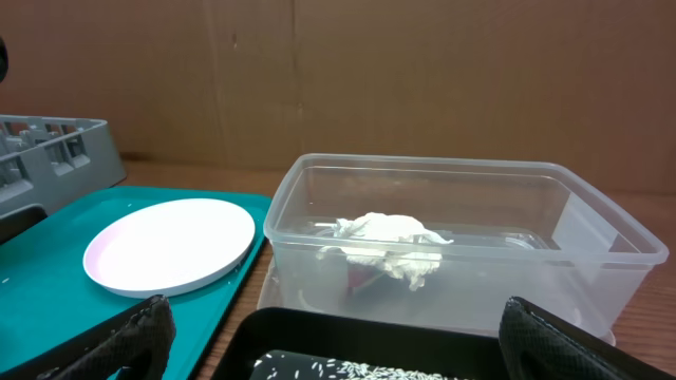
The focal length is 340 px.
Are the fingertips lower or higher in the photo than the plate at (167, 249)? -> lower
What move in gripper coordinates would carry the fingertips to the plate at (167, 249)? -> 0.203 m to the left; 0.165 m down; 0.268 m forward
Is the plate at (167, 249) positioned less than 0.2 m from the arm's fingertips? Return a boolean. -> false
